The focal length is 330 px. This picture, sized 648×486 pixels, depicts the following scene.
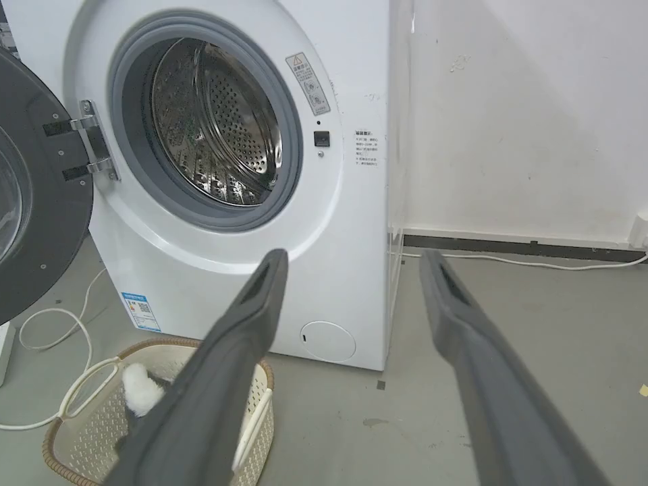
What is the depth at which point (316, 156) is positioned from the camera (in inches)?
20.07

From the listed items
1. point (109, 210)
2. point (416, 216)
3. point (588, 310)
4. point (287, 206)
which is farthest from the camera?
point (416, 216)

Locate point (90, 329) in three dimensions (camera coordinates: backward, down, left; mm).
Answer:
(-887, 226, 610)

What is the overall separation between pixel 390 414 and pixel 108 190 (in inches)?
26.92

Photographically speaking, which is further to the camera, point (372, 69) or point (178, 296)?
point (178, 296)

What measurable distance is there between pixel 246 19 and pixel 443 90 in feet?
1.912

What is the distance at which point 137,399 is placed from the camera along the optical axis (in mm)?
535

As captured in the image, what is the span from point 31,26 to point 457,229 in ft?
3.378

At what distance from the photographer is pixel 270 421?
517mm

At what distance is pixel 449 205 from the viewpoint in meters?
0.988

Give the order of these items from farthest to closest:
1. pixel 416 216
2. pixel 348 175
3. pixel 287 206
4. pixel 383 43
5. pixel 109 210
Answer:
pixel 416 216 → pixel 109 210 → pixel 287 206 → pixel 348 175 → pixel 383 43

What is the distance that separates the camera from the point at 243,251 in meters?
0.628

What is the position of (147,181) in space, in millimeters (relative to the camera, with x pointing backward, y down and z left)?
(-627, -110, 315)

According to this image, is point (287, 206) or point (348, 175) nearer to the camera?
point (348, 175)

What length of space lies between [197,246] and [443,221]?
2.345 feet

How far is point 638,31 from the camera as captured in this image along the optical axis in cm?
68.5

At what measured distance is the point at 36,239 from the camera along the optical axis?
0.561m

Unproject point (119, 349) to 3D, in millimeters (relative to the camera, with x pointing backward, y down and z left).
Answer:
(-813, 256, 490)

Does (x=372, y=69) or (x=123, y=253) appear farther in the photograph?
(x=123, y=253)

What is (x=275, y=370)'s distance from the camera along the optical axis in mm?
720

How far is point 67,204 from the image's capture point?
0.585 metres

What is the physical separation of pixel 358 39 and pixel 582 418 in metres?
0.726

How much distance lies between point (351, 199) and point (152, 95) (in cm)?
41.4
